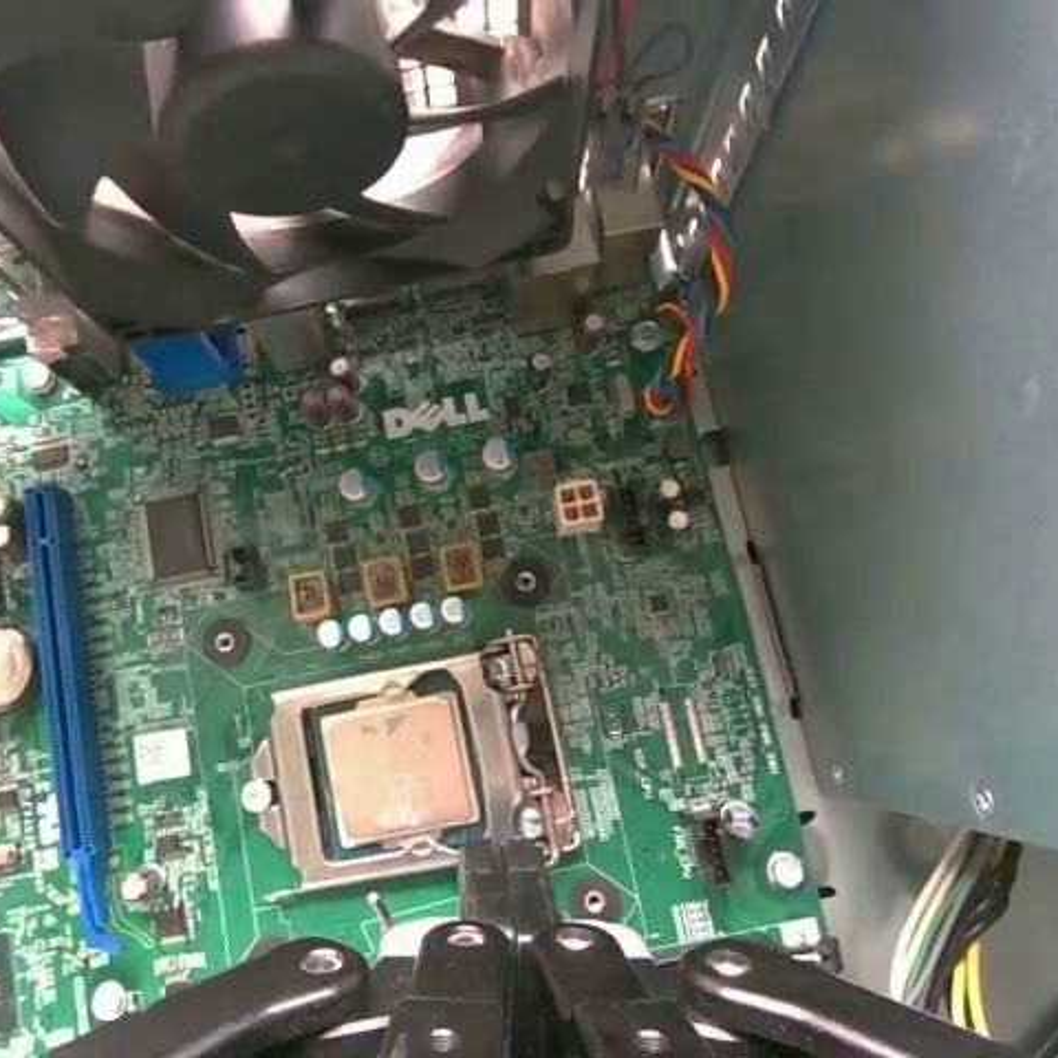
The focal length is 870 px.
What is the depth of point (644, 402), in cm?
21.8
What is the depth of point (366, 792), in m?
0.199
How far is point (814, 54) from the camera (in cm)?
13.9
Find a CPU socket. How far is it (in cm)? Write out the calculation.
Pixel: (391, 765)
Edges: (267, 802), (558, 740)
Apparent size = sqrt((558 - 267)^2 + (802 - 740)^2) = 298 px
True size ≈ 7.0 cm
Distance = focal length * true size / apparent size = 870 * 7.0 / 298 = 20.4 cm
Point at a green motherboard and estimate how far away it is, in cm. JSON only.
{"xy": [234, 552], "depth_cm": 20.9}
